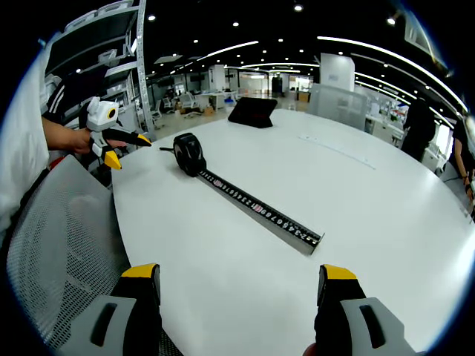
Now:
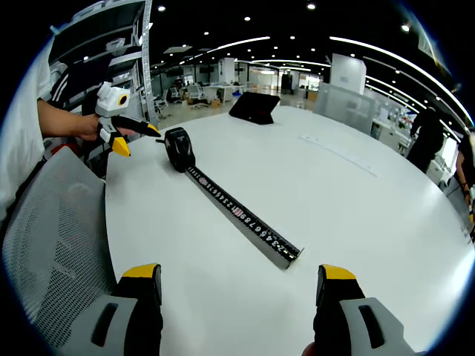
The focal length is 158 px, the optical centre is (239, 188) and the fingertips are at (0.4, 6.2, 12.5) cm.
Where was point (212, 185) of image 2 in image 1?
[228, 185]
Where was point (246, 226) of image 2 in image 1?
[268, 220]
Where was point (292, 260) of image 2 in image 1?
[315, 245]
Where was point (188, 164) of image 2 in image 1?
[199, 168]
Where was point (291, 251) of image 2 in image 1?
[313, 237]
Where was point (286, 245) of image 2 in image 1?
[308, 232]
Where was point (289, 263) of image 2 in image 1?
[314, 248]
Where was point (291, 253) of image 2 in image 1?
[313, 240]
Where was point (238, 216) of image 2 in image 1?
[259, 212]
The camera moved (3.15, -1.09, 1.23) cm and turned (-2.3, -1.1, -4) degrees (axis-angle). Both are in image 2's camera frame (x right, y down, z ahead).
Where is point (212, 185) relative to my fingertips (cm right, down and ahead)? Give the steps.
In image 1: (228, 185)
Lens distortion: small
With the camera's turn undone = (228, 185) rotated by (2.3, 1.1, 4) degrees = (231, 178)
Parallax in x = 231 - 212 = 19 px
Pixels from centre = 231 - 239 = -8 px
Depth = (focal length * move right - pixels from centre * move ahead) / parallax = (158 * 3.15 - (-8) * 1.23) / 19 = (497.7 - (-9.84)) / 19 = 507.54 / 19 = 26.7 cm
Right of the camera ~ -4.6 cm
Down from the camera ~ -0.7 cm
From the fingertips = (right, down, depth) - fingertips = (-4.6, -0.7, 26.7) - (0.4, 6.2, 12.5) = (-5.0, -6.9, 14.2) cm
Between the fingers? no
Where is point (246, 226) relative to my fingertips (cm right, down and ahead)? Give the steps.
In image 1: (268, 220)
Lens distortion: small
With the camera's turn undone = (268, 220) rotated by (2.3, 1.1, 4) degrees = (269, 216)
Parallax in x = 269 - 246 = 23 px
Pixels from centre = 269 - 239 = 30 px
Depth = (focal length * move right - pixels from centre * move ahead) / parallax = (158 * 3.15 - 30 * 1.23) / 23 = (497.7 - 36.9) / 23 = 460.8 / 23 = 20.0 cm
Right of the camera = (x - centre x) * depth / focal length = (246 - 239) * 20.0 / 158 = 0.9 cm
Down from the camera = (y - centre y) * depth / focal length = (226 - 188) * 20.0 / 158 = 4.8 cm
From the fingertips = (right, down, depth) - fingertips = (0.9, 4.8, 20.0) - (0.4, 6.2, 12.5) = (0.5, -1.4, 7.5) cm
Between the fingers? no
